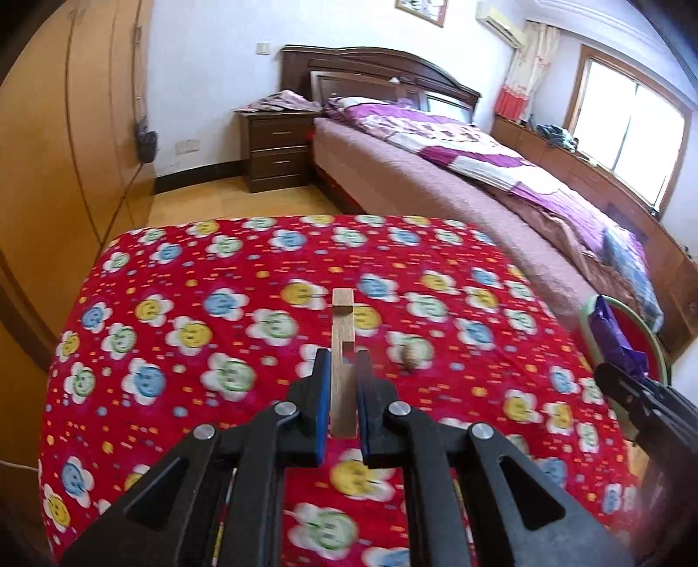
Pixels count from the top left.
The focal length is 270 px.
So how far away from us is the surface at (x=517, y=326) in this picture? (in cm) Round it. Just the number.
24
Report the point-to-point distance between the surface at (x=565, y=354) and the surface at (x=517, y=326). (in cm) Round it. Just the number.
7
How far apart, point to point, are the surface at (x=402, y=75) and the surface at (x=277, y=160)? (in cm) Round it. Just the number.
132
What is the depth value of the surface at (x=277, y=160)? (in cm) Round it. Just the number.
146
